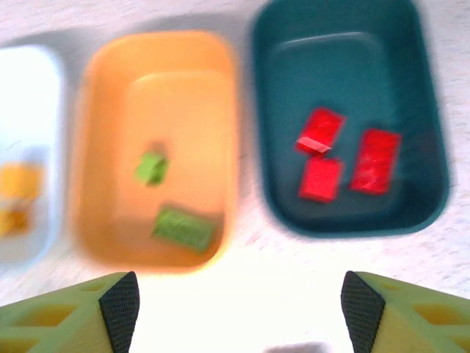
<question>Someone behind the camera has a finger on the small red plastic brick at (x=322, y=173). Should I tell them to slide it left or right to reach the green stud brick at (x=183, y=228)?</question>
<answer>left</answer>
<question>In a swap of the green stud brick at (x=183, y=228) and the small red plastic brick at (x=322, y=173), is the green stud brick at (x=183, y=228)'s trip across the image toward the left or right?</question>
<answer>right</answer>
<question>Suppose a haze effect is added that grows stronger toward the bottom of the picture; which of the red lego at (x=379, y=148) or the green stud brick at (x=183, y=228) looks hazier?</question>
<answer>the green stud brick</answer>
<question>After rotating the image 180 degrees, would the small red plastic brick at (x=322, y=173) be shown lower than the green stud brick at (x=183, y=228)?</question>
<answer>yes</answer>
